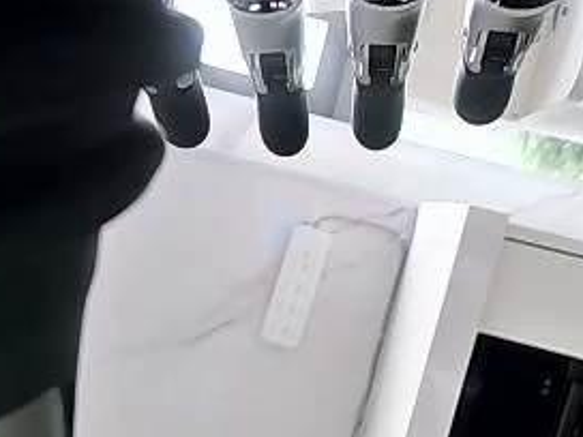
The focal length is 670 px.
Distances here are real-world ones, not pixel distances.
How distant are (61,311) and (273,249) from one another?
24.77 inches

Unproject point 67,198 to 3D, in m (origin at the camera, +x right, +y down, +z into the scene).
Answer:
(-0.020, -0.002, 0.061)

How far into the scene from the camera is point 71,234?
0.213 ft

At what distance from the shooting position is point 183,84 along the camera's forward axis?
0.179 metres

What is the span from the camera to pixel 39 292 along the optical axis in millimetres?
64

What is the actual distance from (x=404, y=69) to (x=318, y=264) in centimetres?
53.6

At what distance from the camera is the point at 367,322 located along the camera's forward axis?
69.8 centimetres

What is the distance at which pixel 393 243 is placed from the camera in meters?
0.697

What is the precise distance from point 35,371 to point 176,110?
0.422 ft

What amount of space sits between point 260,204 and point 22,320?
2.078ft

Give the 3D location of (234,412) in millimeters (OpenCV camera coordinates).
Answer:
(-58, 202, 700)

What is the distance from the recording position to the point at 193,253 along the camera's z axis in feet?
2.289

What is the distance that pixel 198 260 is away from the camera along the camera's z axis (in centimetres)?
69.8

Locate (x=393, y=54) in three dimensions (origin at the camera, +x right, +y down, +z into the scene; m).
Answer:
(0.024, -0.039, 0.161)

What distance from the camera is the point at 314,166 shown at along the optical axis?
2.380 feet

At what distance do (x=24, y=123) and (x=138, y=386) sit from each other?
68.3cm

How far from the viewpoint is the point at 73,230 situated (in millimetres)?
64
